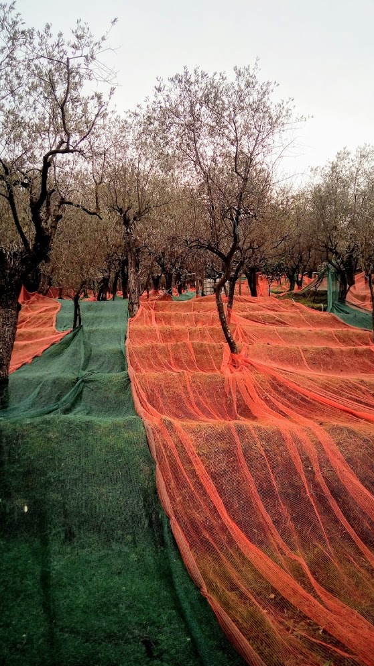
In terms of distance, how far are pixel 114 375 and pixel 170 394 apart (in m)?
1.54

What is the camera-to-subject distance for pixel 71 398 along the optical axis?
8.78m

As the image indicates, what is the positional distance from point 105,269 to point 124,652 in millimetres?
18303

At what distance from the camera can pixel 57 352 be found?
13.1 metres

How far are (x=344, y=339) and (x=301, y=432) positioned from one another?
9.70 m

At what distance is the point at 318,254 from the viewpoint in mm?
27986

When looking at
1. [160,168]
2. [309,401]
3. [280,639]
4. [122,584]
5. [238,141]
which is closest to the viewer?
[280,639]

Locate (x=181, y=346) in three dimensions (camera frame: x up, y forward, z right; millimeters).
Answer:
(-394, 12917, -147)

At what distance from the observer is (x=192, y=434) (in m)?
6.48

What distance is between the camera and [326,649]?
152 inches

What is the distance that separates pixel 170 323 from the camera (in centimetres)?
1713

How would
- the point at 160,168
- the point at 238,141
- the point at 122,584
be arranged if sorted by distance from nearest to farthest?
the point at 122,584 < the point at 238,141 < the point at 160,168

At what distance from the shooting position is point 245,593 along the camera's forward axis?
176 inches

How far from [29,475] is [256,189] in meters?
9.72

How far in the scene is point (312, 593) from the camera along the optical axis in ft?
14.8

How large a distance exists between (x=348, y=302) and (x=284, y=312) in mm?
3729

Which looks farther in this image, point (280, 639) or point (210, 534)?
point (210, 534)

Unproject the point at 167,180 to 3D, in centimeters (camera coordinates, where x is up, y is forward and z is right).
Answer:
(690, 1975, -89)

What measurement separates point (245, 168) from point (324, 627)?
987 cm

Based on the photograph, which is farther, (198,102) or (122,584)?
(198,102)

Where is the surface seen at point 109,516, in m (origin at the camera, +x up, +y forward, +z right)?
(-2.27, 5.44, -0.96)

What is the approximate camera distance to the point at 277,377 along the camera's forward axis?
9477 mm

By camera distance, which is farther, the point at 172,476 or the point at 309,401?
the point at 309,401
